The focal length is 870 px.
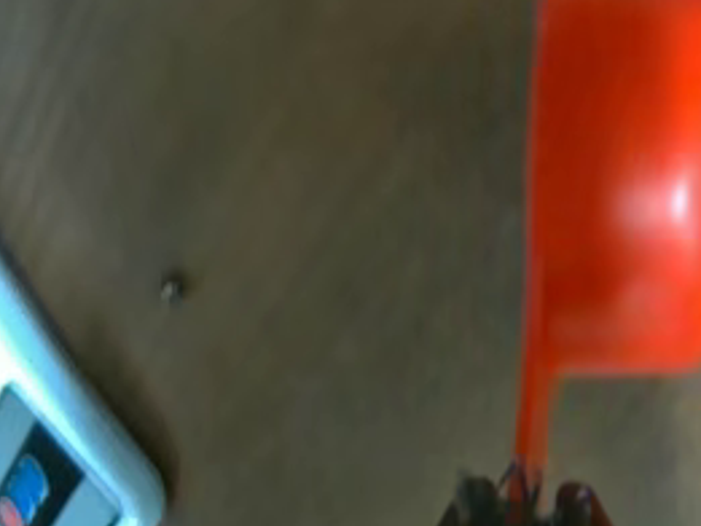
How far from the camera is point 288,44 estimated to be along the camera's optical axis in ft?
0.708

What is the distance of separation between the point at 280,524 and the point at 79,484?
0.070 m

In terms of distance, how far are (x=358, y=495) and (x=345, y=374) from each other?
34 millimetres

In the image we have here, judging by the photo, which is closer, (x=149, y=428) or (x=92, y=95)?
(x=92, y=95)

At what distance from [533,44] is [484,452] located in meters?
0.095

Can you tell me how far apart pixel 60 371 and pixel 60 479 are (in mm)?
34

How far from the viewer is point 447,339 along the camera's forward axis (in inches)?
8.04

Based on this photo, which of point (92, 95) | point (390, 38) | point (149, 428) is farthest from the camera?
point (149, 428)

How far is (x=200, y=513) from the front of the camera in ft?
0.949

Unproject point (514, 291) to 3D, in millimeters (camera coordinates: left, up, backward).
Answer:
(-36, -6, -188)

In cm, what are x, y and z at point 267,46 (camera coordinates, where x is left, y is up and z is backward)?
(1.9, 5.3, -22.1)

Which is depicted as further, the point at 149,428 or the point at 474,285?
the point at 149,428

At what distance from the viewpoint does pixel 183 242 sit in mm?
262

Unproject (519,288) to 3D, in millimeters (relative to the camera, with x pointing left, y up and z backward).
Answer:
(-37, -6, -187)

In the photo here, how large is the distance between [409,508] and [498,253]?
76mm

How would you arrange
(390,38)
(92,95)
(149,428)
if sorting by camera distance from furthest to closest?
(149,428), (92,95), (390,38)

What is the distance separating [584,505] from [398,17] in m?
0.134

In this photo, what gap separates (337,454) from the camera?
240 mm

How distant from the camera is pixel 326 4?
0.671 feet

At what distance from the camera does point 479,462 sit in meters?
0.207

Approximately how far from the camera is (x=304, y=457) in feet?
0.818

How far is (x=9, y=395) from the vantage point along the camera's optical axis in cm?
30.3
